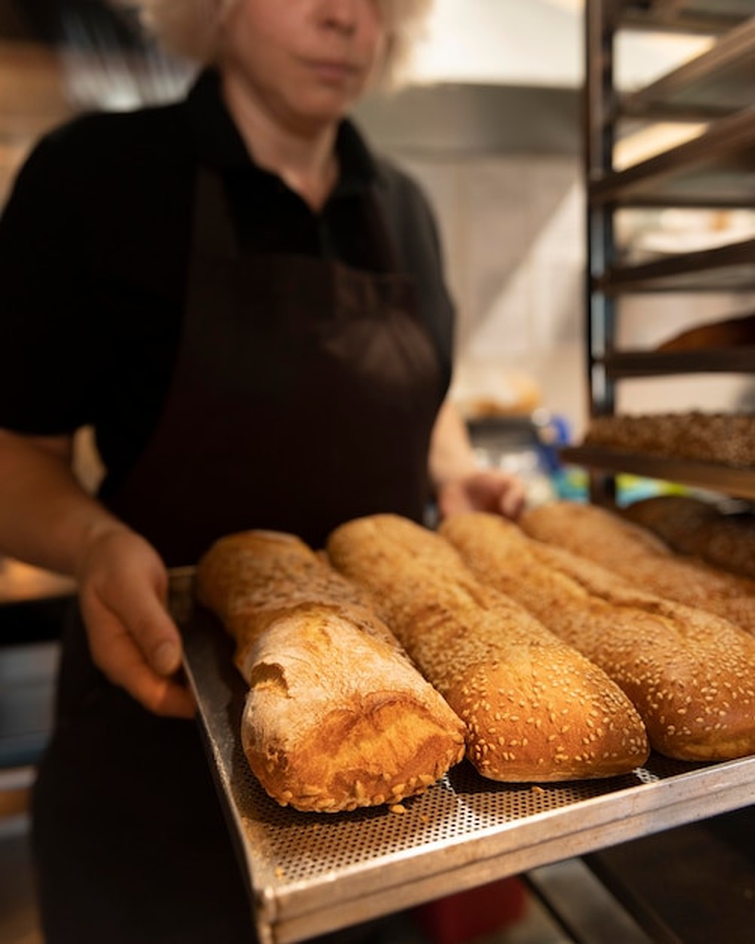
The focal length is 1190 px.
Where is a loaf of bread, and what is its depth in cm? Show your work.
Position in the image: (493, 659)
Edge pixels: (345, 524), (614, 774)
Size in the image = √((614 - 345)² + (774 - 524)²) = 367 px
Physical size ≈ 26.4 cm
Depth = focal length · physical size / size in the image = 1190 · 26.4 / 367 = 85.6 cm
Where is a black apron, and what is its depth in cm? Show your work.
Position in the image: (214, 468)
Edge pixels: (88, 938), (371, 208)
Size in the image = √((371 - 88)² + (938 - 208)²) = 783 px
Physical size ≈ 75.5 cm
Depth = focal length · physical size / size in the image = 1190 · 75.5 / 783 = 114.7 cm
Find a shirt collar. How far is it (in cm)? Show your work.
Position in the image: (235, 153)
Edge pixels: (186, 113), (379, 172)
Size in the image = √((379 - 186)² + (172 - 113)²) = 202 px
Physical size ≈ 20.2 cm
Depth = focal length · physical size / size in the image = 1190 · 20.2 / 202 = 119.0 cm
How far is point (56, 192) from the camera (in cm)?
112.3
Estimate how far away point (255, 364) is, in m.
1.148
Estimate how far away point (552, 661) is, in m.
0.853
